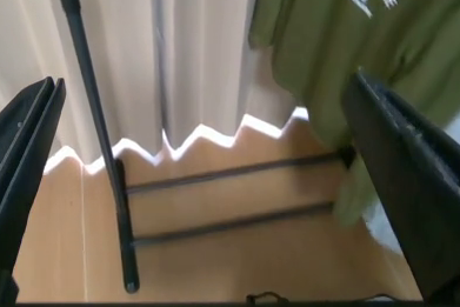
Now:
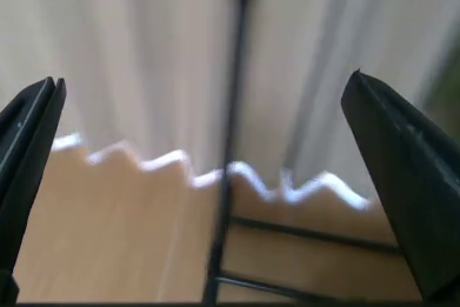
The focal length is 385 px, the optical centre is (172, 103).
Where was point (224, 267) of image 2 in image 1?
[134, 232]
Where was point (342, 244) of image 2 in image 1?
[223, 177]
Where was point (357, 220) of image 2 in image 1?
[230, 154]
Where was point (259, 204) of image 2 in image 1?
[149, 168]
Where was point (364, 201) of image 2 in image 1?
[232, 139]
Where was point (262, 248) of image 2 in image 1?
[162, 204]
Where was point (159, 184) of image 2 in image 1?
[55, 181]
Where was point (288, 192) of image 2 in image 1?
[171, 151]
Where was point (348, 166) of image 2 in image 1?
[211, 113]
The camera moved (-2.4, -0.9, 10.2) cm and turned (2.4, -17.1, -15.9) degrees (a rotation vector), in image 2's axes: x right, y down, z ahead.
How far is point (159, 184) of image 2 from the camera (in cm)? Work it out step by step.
Same point in image 1: (55, 181)
Lens distortion: small
With the camera's turn undone = (55, 181) rotated by (-2.4, 17.1, 15.9) degrees = (153, 175)
Parallax in y = 175 - 184 = -9 px, too small to triangulate
Estimated depth ≈ 120.6 cm
